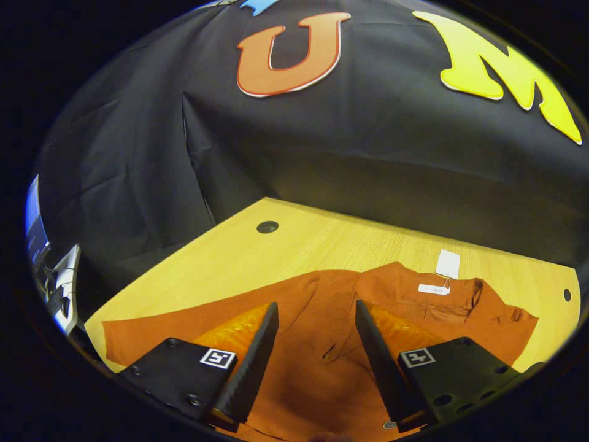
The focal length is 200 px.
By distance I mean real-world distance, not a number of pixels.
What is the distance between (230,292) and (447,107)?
51.4 centimetres

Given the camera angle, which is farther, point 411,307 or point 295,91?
point 295,91

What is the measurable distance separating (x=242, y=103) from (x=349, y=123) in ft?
0.919

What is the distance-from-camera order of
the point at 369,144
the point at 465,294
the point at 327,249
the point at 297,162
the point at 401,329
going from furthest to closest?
the point at 297,162 > the point at 327,249 > the point at 369,144 > the point at 465,294 > the point at 401,329

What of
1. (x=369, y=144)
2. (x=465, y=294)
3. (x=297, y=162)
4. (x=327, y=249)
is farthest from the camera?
(x=297, y=162)

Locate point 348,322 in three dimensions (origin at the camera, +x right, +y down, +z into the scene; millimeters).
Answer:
(67, 153, 221)

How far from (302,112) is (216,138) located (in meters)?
0.314

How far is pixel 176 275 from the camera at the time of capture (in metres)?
0.351

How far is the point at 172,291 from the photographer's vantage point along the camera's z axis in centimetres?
30.8

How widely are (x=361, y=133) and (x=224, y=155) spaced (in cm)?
42.0

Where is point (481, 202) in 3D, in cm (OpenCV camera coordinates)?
(35.5, -4.6, 24.9)

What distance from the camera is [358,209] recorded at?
0.450 meters

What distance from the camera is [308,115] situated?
34.5 cm

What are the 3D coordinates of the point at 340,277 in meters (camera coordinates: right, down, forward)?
(0.074, 0.107, 0.307)

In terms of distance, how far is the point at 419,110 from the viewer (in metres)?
0.229

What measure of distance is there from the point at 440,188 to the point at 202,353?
417 mm

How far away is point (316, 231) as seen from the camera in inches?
17.60

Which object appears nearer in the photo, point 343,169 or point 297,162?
point 343,169

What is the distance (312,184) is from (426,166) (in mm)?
268

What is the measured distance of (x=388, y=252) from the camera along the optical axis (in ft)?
1.161

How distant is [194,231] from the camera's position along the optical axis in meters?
0.691

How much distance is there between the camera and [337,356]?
0.577 feet

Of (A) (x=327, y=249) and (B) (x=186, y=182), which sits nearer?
(A) (x=327, y=249)
